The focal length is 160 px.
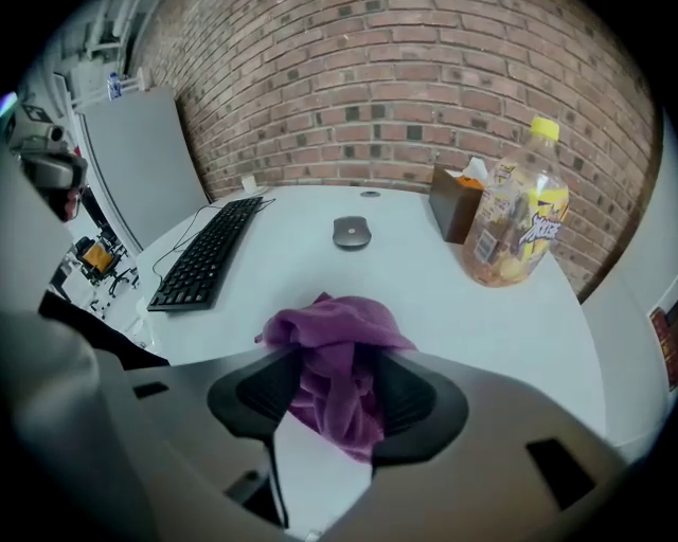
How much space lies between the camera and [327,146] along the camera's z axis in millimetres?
461

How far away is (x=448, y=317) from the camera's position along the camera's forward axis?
0.478 feet

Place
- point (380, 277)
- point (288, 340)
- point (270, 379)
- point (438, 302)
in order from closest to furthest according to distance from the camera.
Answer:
1. point (270, 379)
2. point (288, 340)
3. point (438, 302)
4. point (380, 277)

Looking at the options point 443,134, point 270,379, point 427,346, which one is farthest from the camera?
point 443,134

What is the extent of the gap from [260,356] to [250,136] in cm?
81.9

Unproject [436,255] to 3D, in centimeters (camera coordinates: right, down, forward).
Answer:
(15.2, -1.7, 21.7)

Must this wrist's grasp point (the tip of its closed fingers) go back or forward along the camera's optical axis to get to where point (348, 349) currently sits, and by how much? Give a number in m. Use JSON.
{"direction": "back", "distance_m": 0.022}

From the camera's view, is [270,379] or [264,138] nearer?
[270,379]

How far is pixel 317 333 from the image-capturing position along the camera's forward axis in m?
0.089

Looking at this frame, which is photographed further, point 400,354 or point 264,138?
point 264,138

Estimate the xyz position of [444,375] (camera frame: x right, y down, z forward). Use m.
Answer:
(0.043, 0.044, 0.050)

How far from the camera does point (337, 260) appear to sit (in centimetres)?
22.9

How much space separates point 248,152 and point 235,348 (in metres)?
0.802

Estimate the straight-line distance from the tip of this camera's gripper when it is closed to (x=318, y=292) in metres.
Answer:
0.087

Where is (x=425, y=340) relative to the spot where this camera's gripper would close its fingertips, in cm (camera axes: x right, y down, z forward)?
(9.1, 1.7, 2.6)

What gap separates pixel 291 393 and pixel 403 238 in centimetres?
25.8

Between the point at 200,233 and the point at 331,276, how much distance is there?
343 millimetres

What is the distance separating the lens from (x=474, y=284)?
17.1 cm

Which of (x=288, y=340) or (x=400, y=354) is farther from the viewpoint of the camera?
(x=288, y=340)

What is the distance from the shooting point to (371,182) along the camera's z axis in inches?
19.38

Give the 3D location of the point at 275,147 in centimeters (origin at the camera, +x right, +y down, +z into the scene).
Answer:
(-24.1, -47.4, 52.3)

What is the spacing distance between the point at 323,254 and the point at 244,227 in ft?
0.726

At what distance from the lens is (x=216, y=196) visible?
874 millimetres

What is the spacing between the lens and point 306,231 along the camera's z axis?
303mm

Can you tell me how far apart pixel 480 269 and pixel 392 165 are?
1.364 feet

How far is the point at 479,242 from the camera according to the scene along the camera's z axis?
0.153 m

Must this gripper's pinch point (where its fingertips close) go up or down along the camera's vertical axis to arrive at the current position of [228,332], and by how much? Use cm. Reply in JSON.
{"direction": "down", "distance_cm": 2.3}
